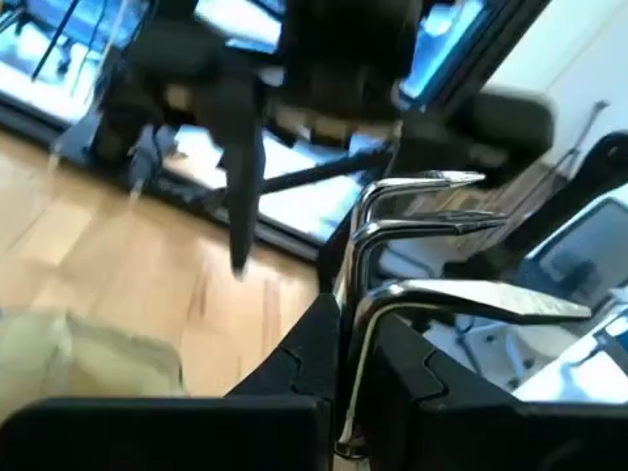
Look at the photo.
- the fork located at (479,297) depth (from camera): 7.9 cm
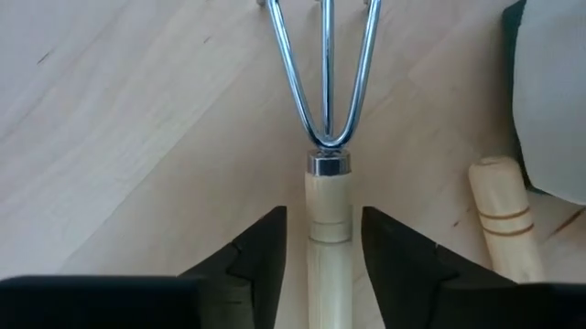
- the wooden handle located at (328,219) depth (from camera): 10.3 cm
